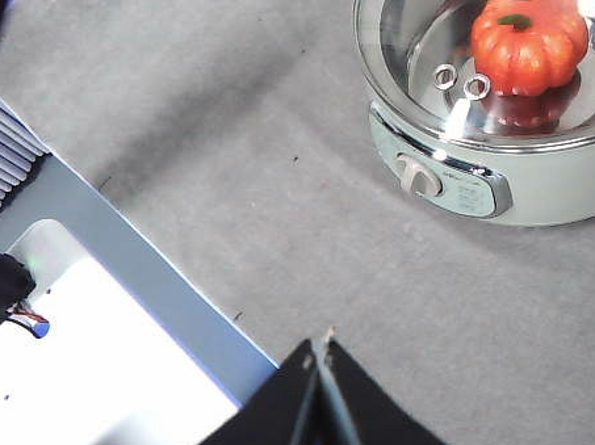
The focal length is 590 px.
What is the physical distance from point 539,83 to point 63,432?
1.567 feet

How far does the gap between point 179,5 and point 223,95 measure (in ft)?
0.481

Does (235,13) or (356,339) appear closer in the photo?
(356,339)

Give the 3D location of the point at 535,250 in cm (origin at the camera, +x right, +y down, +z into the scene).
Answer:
(18.5, 2.1, 45.4)

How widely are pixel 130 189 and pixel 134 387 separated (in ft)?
0.654

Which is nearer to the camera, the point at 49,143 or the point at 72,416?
the point at 72,416

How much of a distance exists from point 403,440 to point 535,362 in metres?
0.379

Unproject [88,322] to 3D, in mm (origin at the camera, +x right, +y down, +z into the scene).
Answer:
(-193, 93, 554)

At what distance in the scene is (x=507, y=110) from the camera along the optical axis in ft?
1.496

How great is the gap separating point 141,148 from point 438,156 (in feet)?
1.142

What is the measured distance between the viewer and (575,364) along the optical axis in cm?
41.3

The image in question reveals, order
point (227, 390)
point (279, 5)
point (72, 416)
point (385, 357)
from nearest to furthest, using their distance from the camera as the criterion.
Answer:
1. point (385, 357)
2. point (227, 390)
3. point (72, 416)
4. point (279, 5)

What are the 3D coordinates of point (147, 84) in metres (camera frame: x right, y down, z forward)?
(-0.161, -0.149, 0.653)

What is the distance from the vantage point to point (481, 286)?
17.97 inches

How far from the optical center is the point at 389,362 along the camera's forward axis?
1.499 feet

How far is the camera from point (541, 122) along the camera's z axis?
1.500 feet

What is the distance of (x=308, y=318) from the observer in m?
0.492

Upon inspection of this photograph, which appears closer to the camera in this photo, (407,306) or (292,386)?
(292,386)

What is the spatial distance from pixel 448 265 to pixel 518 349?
83mm

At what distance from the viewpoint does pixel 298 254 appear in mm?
518

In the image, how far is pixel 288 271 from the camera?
0.515 metres

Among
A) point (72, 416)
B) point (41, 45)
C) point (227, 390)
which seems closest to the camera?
point (227, 390)

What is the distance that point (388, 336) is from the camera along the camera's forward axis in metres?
0.465
